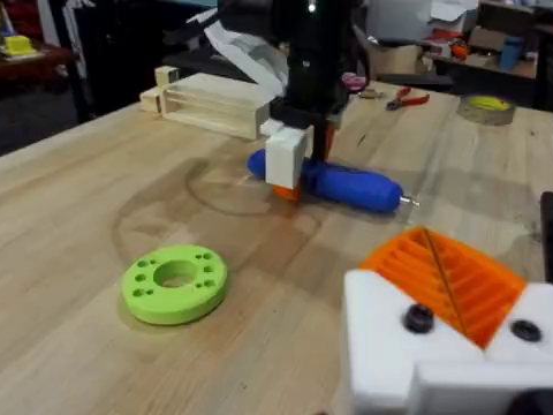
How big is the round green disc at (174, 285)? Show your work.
Actual size ≈ 8.7 cm
Endpoints: (121, 285), (225, 285)
Size in pixels = 225 − 121 = 104 px
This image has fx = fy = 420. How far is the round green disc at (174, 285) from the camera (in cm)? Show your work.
Distance from the camera = focal length × actual size ÷ size in pixels = 420 × 8.7 ÷ 104 = 35.1 cm
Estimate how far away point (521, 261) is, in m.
0.454
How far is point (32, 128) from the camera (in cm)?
262.9
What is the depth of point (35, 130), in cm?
261.5
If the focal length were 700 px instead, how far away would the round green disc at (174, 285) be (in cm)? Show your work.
Distance from the camera = focal length × actual size ÷ size in pixels = 700 × 8.7 ÷ 104 = 58.6 cm
